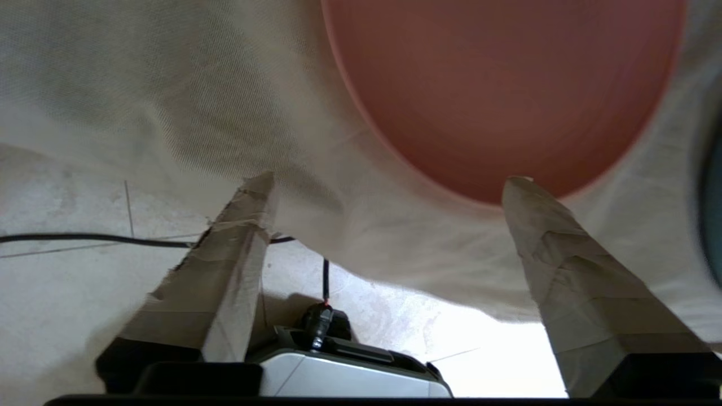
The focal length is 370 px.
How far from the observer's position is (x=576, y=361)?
86 millimetres

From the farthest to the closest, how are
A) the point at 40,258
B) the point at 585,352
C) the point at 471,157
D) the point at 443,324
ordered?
the point at 443,324 > the point at 40,258 > the point at 471,157 > the point at 585,352

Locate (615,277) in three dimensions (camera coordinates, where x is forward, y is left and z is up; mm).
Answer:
(88, -61, -17)

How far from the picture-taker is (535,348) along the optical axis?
32.77 inches

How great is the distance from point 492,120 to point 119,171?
179 mm

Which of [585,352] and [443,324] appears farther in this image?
[443,324]

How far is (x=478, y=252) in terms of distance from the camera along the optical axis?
21.2 centimetres

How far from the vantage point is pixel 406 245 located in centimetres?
20.6

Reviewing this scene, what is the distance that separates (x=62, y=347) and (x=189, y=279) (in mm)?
628

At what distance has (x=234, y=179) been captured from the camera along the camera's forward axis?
0.165 metres

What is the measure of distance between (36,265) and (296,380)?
0.416m

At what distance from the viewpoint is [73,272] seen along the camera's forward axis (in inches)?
20.82

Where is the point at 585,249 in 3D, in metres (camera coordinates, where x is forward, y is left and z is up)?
(0.096, -0.058, -0.011)

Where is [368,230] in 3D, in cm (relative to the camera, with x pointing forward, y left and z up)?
(19.2, -0.3, -1.2)

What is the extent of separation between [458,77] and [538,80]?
4.8 centimetres

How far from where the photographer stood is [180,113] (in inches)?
5.85

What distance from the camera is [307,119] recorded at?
16.0 centimetres

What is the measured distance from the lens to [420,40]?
0.168 meters

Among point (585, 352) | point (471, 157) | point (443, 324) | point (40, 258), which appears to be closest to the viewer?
point (585, 352)

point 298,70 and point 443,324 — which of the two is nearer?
point 298,70

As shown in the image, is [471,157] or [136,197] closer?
[471,157]

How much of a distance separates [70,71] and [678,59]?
11.86 inches

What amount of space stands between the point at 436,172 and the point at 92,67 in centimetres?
14.3
